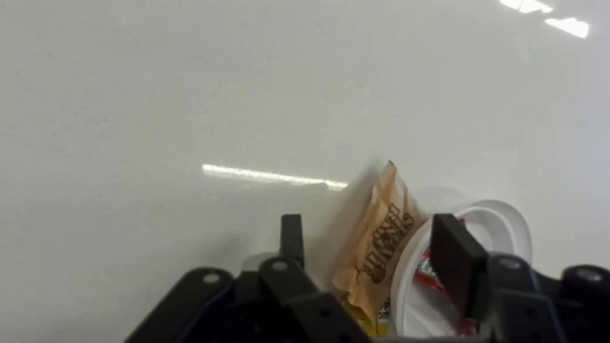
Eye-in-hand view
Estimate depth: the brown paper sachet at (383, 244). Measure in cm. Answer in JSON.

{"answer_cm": 19.1}

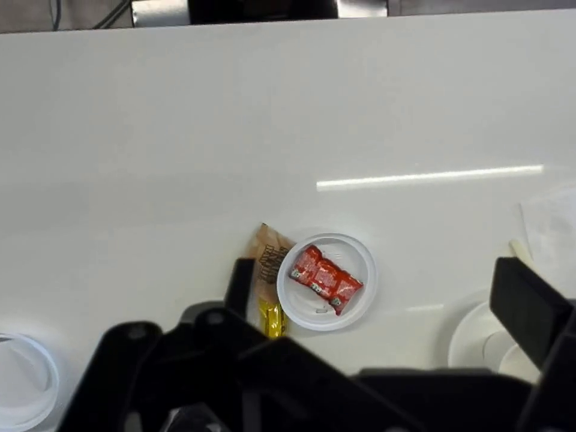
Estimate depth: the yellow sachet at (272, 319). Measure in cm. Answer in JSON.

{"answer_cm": 39.4}

